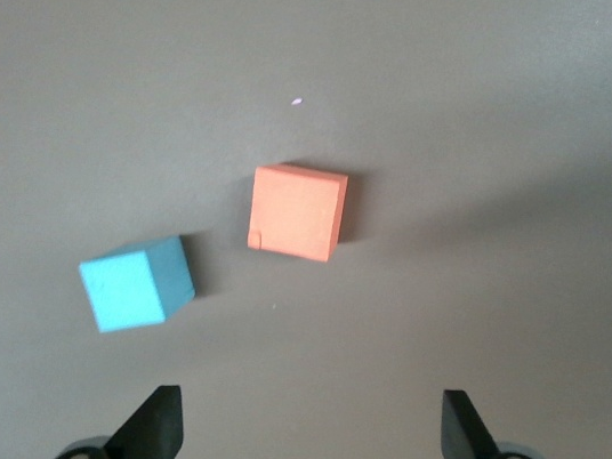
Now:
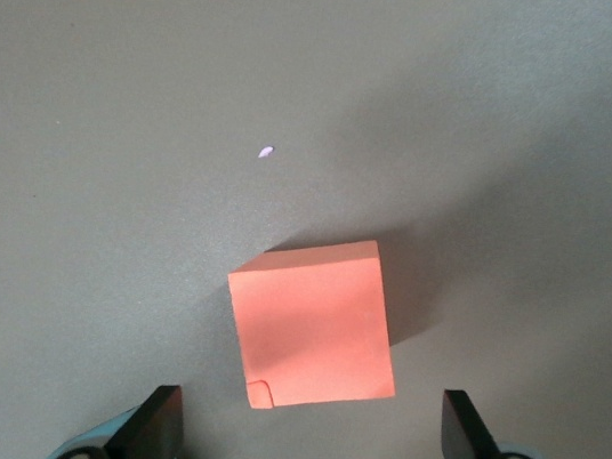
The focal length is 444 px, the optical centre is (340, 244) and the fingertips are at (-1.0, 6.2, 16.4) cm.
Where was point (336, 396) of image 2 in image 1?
[295, 252]
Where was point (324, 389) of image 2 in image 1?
[290, 246]
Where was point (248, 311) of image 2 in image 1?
[261, 191]
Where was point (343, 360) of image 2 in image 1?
[305, 233]
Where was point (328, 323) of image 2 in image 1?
[303, 211]
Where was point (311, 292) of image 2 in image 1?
[298, 191]
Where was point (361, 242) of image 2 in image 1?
[338, 174]
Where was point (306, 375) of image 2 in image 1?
[283, 235]
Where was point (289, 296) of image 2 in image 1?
[286, 189]
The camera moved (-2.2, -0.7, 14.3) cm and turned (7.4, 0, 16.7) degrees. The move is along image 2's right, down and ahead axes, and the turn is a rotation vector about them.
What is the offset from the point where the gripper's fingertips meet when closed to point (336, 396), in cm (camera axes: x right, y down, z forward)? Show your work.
Same point in image 1: (295, 252)
Lens distortion: small
Without the rotation = (295, 252) rotated by (-7.4, 0, -16.7) degrees = (307, 322)
Disparity in y = 322 - 396 = -74 px
Pixels from centre = 322 - 244 = 78 px
Depth = (focal length × move down - pixels from centre × move ahead) / disparity = (444 × (-0.7) - 78 × 14.3) / (-74) = (-310.8 - 1115.4) / (-74) = -1426.2 / (-74) = 19.3 cm
Right of the camera = (x - centre x) × depth / focal length = (336 - 340) × 19.3 / 444 = -0.2 cm
Down from the camera = (y - centre y) × depth / focal length = (396 - 244) × 19.3 / 444 = 6.6 cm
From the fingertips = (right, down, depth) - fingertips = (-0.2, 6.6, 19.3) - (-1.0, 6.2, 16.4) = (0.8, 0.4, 2.9) cm
Between the fingers? no
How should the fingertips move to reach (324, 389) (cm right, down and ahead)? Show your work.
Same point in image 1: (290, 246)
Lens distortion: small
Without the rotation = (290, 246) rotated by (-7.4, 0, -16.7) degrees = (301, 317)
Disparity in y = 317 - 389 = -72 px
Pixels from centre = 317 - 244 = 73 px
Depth = (focal length × move down - pixels from centre × move ahead) / disparity = (444 × (-0.7) - 73 × 14.3) / (-72) = (-310.8 - 1043.9) / (-72) = -1354.7 / (-72) = 18.8 cm
Right of the camera = (x - centre x) × depth / focal length = (324 - 340) × 18.8 / 444 = -0.7 cm
Down from the camera = (y - centre y) × depth / focal length = (389 - 244) × 18.8 / 444 = 6.1 cm
From the fingertips = (right, down, depth) - fingertips = (-0.7, 6.1, 18.8) - (-1.0, 6.2, 16.4) = (0.3, -0.1, 2.4) cm
Between the fingers? no
